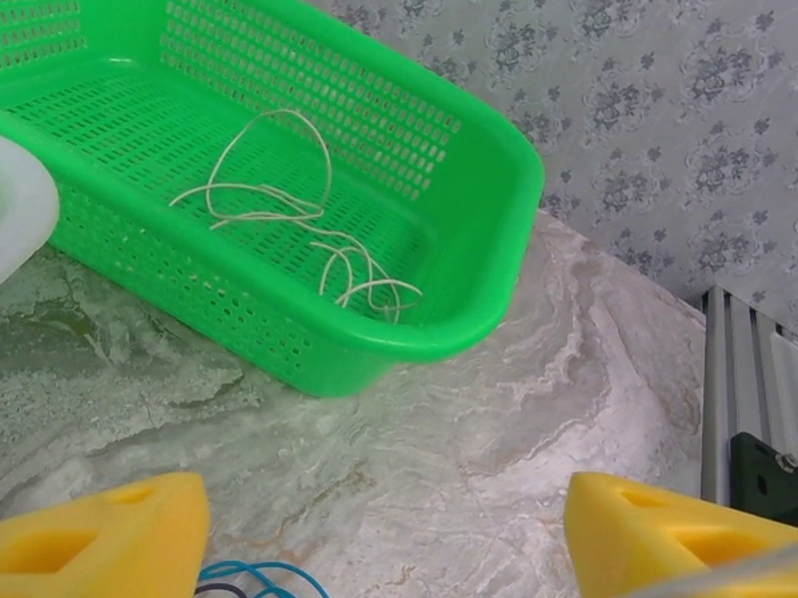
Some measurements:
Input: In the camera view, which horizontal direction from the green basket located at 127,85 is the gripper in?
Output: right
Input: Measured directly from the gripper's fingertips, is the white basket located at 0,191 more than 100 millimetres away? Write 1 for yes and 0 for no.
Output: 1
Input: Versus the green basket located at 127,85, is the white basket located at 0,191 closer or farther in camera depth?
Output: closer
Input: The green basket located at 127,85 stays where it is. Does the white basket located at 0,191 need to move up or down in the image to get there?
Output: up
